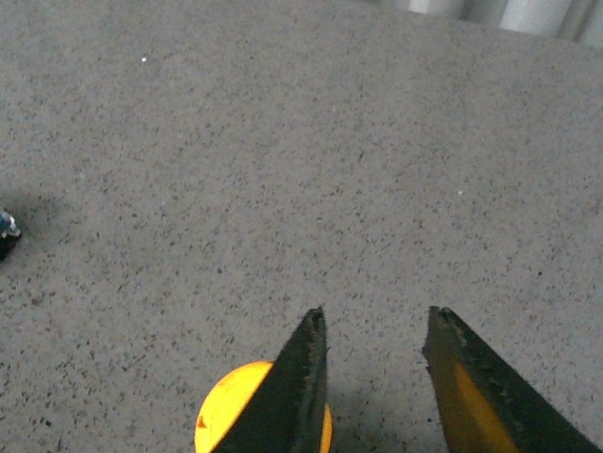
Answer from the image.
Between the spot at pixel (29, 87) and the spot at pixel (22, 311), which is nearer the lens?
It's the spot at pixel (22, 311).
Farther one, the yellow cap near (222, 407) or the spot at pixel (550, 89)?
The spot at pixel (550, 89) is deeper.
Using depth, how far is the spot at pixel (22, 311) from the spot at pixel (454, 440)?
roughly 23.3 centimeters
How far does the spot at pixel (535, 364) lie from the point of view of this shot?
The spot at pixel (535, 364) sits about 22.6 centimeters away.
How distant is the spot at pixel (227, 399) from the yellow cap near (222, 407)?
About 0.3 centimeters.
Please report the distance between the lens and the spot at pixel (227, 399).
It's 14.4 centimeters away.
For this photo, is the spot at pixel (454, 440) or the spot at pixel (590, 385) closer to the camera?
Closer: the spot at pixel (454, 440)
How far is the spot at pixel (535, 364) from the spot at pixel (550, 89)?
Just about 21.6 centimeters.
